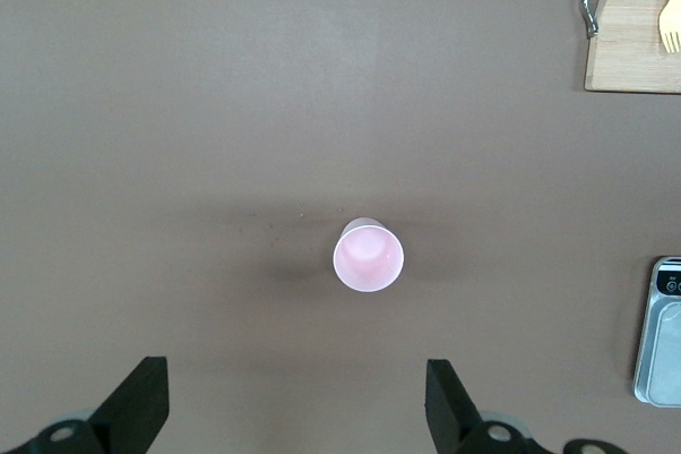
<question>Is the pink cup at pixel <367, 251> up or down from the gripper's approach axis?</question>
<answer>down</answer>
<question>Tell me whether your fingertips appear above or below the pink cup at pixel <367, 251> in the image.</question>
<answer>below</answer>
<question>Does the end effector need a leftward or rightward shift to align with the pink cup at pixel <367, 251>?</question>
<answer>right</answer>
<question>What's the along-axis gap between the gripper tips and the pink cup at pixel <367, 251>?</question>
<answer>about 393 millimetres</answer>
